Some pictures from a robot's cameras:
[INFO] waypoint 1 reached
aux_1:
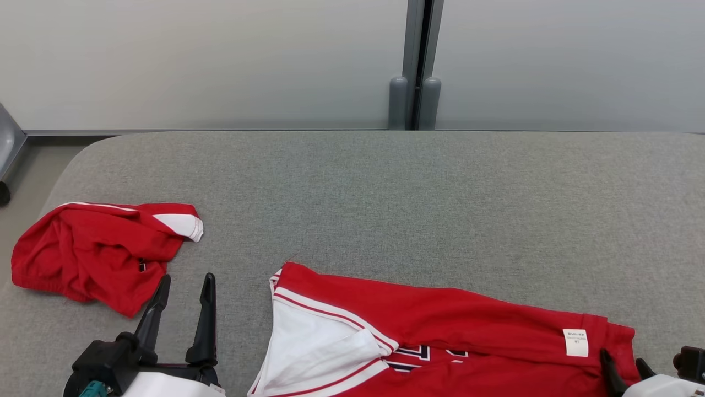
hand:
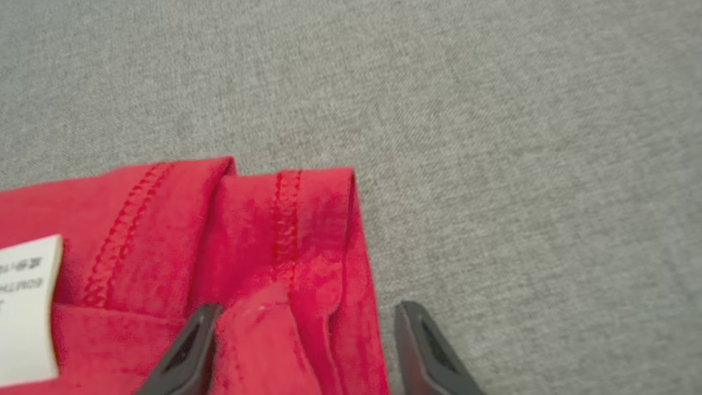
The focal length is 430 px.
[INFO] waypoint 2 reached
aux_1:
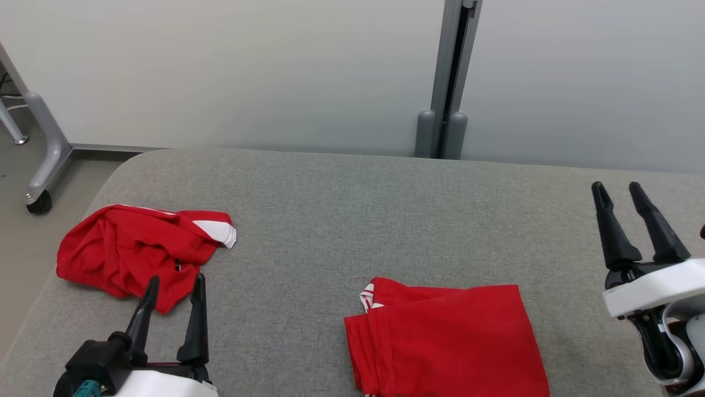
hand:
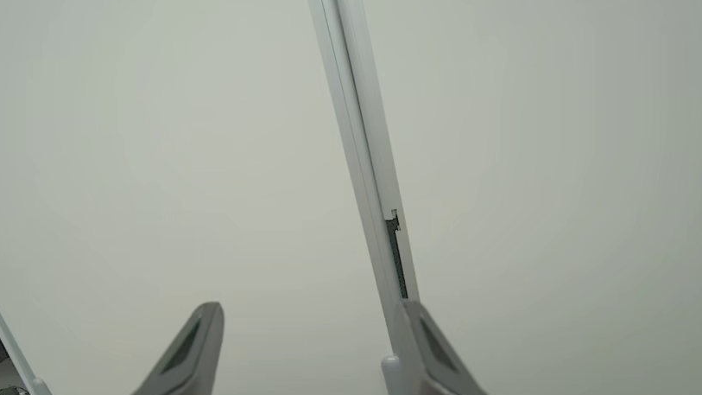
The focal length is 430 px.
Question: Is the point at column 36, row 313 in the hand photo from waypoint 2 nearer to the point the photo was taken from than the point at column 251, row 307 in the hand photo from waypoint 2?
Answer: Nope

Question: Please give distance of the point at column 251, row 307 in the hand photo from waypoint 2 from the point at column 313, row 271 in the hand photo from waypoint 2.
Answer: 15.5 cm

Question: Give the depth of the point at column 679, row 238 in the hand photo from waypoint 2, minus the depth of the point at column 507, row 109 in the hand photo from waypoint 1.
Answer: 47.4 cm

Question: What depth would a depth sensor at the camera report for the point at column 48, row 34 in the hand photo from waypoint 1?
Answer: 16.8 cm

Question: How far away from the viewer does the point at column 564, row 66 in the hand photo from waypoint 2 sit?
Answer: 58.7 cm

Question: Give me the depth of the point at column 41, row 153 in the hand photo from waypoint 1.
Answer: 12.8 cm

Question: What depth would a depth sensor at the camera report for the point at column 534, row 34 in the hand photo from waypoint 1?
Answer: 13.9 cm

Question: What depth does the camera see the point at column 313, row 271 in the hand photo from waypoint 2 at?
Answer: 73.2 cm

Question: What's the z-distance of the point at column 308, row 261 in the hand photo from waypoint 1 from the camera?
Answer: 9.8 cm

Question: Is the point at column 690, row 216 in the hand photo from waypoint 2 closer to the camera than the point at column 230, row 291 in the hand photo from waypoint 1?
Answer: Nope

